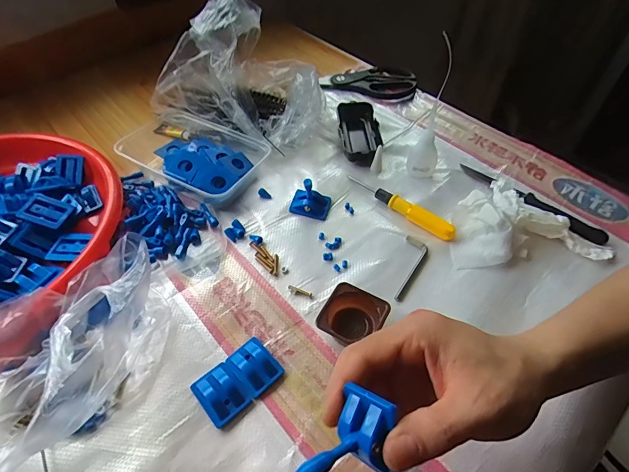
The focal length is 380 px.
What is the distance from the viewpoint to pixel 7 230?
39.8 cm

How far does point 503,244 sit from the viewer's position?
402mm

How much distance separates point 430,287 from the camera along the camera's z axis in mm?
391

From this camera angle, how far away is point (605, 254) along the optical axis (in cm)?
41.0

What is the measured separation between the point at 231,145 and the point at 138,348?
0.29 metres

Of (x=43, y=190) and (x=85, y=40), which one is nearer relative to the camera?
(x=43, y=190)

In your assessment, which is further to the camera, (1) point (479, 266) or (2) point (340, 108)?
(2) point (340, 108)

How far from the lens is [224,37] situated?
0.48 metres

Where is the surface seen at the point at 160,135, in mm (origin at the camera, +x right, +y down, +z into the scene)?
(-224, -147, 554)

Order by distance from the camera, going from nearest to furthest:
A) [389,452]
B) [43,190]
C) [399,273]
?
[389,452], [399,273], [43,190]

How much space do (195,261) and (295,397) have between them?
181mm

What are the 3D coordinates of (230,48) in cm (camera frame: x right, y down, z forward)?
(-10.5, -23.4, 47.7)

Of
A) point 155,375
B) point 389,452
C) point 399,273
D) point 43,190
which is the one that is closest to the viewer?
point 389,452

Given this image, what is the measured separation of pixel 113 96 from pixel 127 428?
1.742 feet

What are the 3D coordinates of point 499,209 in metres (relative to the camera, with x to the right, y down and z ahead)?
(0.207, -0.030, 0.425)

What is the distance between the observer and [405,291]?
1.278 feet

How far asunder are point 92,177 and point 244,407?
34.9 cm

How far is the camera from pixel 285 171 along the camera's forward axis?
1.658ft

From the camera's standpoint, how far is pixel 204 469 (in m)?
0.29

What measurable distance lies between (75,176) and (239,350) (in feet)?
1.05

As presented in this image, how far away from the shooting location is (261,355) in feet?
1.08

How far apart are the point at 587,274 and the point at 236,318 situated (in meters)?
0.37

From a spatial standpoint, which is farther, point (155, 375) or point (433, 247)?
point (433, 247)
